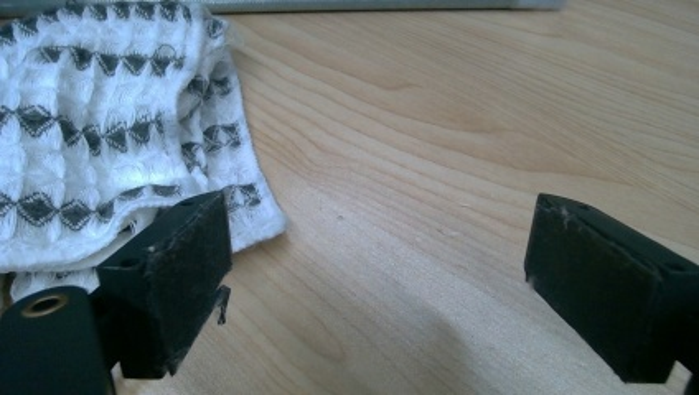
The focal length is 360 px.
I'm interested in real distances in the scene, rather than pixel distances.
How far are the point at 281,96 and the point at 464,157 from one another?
0.315 feet

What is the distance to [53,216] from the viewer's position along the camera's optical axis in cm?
11.1

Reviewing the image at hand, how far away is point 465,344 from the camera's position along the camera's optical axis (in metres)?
0.120

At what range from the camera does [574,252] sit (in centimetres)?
7.0

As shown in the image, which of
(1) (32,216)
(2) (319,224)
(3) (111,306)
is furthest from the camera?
(2) (319,224)

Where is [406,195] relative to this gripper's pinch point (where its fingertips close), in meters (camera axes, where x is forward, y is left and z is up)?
(0.040, -0.016, 0.008)

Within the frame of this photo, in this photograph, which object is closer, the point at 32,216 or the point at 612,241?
the point at 612,241

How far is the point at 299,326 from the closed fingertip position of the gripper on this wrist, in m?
0.047

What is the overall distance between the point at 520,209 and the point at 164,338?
0.452 feet

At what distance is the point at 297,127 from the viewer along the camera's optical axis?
172 mm

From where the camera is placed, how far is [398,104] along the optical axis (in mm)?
183

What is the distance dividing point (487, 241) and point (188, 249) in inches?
4.39

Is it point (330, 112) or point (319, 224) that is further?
point (330, 112)

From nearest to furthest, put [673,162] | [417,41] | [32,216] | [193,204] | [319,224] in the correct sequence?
1. [193,204]
2. [32,216]
3. [319,224]
4. [673,162]
5. [417,41]

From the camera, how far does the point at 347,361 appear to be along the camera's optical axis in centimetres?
11.7

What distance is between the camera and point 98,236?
11.6cm

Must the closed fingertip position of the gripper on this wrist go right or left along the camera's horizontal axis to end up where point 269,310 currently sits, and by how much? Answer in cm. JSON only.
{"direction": "left", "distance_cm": 3.7}

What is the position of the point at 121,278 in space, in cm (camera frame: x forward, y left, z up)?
(6.0, 3.9, -1.4)

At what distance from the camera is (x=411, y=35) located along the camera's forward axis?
0.216m

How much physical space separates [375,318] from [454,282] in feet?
0.107

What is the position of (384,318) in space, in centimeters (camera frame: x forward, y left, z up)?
(12.5, -1.3, -4.2)

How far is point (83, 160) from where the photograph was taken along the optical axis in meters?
0.126

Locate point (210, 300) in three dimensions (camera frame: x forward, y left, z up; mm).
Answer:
(82, 32, -24)

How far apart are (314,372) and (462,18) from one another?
0.221 metres

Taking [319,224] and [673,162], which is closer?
[319,224]

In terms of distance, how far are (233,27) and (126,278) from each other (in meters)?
0.197

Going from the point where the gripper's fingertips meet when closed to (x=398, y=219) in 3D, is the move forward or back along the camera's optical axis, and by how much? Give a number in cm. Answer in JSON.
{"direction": "forward", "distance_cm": 3.4}
